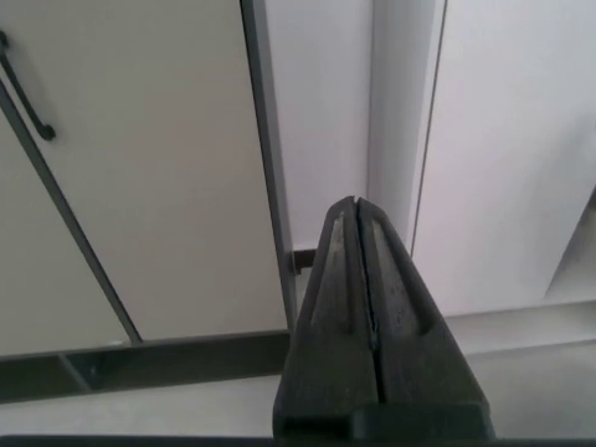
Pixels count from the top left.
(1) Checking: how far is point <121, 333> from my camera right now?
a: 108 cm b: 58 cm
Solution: b
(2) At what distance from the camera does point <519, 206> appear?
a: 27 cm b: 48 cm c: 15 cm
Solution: b
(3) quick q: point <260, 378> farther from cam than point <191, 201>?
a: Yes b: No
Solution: a
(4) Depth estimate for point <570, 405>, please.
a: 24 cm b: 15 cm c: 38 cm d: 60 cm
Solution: d
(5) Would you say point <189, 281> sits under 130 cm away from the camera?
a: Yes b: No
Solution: a
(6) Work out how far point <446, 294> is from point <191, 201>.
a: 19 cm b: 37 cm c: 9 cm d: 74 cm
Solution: b
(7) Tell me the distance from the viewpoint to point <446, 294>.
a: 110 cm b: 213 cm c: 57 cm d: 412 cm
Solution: c
